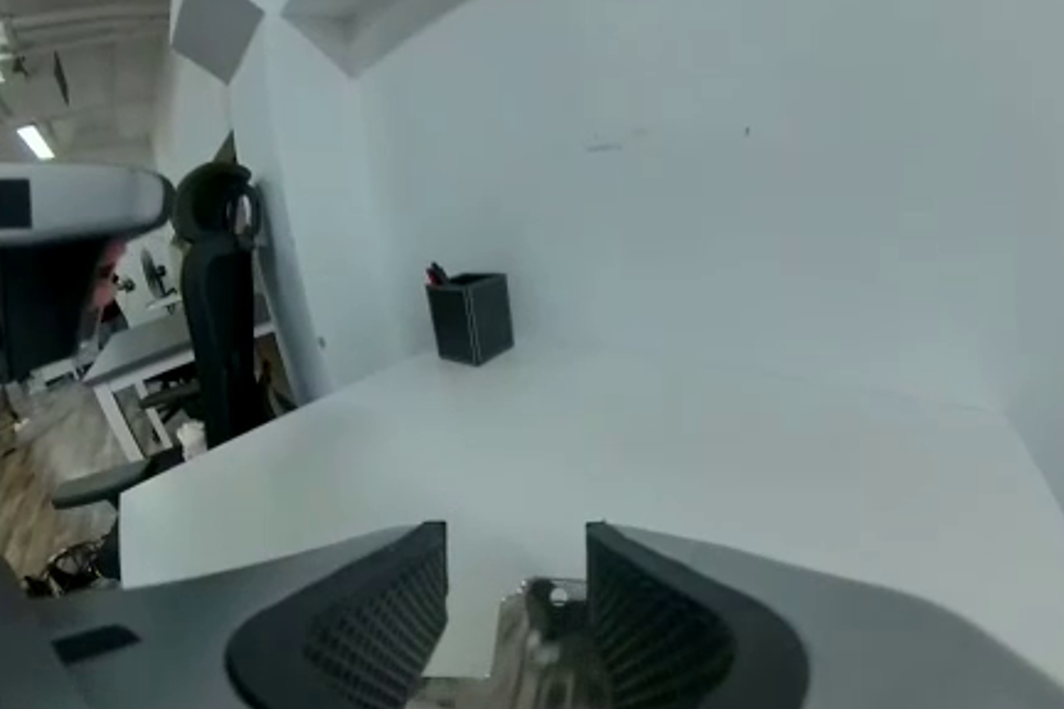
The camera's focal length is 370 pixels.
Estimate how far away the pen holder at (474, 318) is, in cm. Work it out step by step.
Physical size ≈ 11.3 cm
Edge pixels: (433, 325), (509, 314)
Apparent size = √((509 − 433)² + (325 − 314)²) = 77 px
Distance from the camera = focal length × physical size / apparent size = 370 × 11.3 / 77 = 54.3 cm
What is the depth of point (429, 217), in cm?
69.3
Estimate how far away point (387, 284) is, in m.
0.859
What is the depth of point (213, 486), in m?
0.318
